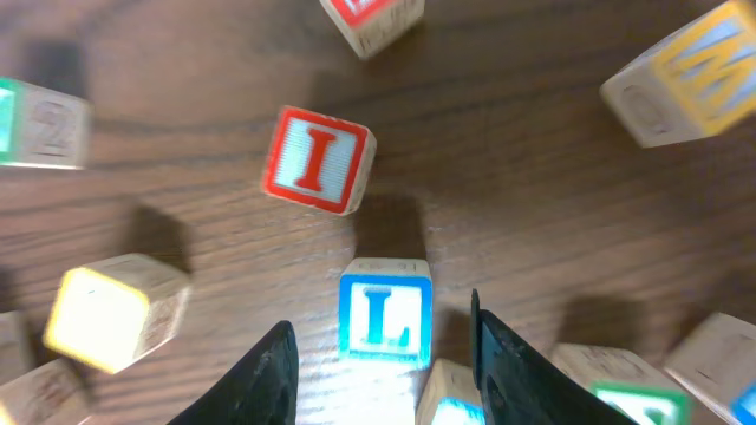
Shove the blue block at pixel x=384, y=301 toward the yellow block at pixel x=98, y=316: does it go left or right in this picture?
Left.

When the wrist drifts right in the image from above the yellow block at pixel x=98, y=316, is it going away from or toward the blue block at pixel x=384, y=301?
Toward.

